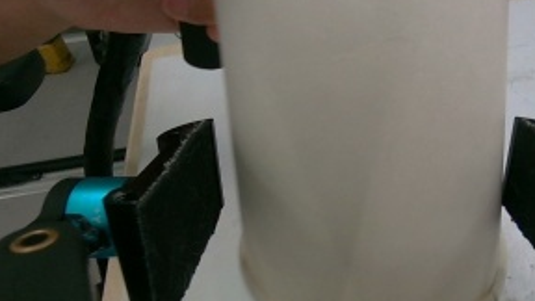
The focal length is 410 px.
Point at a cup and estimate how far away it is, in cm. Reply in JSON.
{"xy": [365, 130], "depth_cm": 7.6}
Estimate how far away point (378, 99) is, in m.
0.074
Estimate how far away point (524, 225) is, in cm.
10.0
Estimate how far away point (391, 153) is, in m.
0.078
